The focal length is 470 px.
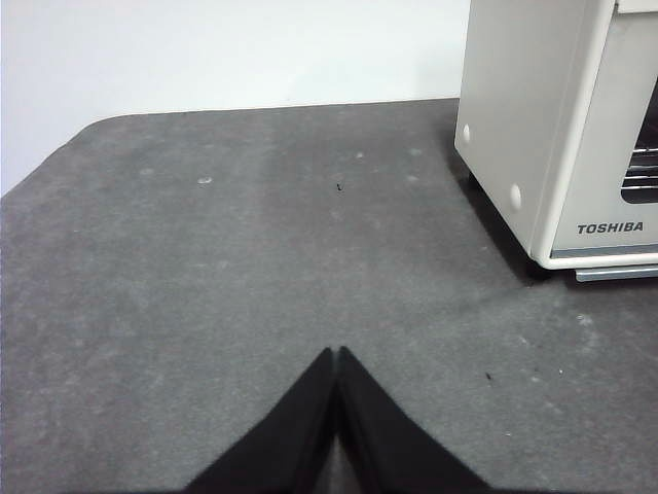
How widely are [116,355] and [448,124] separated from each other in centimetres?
48.4

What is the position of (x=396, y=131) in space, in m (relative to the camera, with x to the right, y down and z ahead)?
(0.076, -0.148, 0.596)

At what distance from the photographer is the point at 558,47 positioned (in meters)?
0.252

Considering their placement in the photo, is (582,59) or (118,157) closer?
(582,59)

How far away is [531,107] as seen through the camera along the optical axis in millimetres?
289

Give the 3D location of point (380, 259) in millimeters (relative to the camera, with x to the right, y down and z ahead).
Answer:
(34, 10, 362)

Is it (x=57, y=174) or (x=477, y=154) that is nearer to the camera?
(x=477, y=154)

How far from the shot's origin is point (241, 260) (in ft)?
1.206

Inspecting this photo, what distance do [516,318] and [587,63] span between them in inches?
6.06

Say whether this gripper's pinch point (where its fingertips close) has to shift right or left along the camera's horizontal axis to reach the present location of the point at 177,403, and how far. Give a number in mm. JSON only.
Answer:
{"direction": "left", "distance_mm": 88}

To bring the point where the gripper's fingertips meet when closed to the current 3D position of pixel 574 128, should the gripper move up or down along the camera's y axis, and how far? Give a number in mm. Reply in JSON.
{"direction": "up", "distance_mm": 93}

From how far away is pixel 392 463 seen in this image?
0.070 metres

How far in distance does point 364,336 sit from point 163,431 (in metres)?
0.125

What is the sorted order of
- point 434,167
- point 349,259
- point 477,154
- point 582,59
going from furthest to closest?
1. point 434,167
2. point 477,154
3. point 349,259
4. point 582,59

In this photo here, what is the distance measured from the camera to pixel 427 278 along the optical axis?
1.118 ft

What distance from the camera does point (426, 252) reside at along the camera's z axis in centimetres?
36.7

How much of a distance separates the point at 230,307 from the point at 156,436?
101 mm

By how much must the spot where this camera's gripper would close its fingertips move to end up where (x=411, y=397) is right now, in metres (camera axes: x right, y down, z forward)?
(0.040, 0.052, 0.131)

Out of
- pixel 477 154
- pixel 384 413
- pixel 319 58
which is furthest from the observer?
pixel 319 58

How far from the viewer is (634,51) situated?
0.744ft

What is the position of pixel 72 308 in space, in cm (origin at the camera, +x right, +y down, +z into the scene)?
(-18.4, 4.2, 32.8)

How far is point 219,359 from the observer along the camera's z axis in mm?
282

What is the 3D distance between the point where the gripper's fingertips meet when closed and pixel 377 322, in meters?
0.184

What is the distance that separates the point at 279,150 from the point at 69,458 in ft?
1.299

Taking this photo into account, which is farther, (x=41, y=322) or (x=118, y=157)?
(x=118, y=157)

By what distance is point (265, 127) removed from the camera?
0.628 metres

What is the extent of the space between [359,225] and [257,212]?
0.321 ft
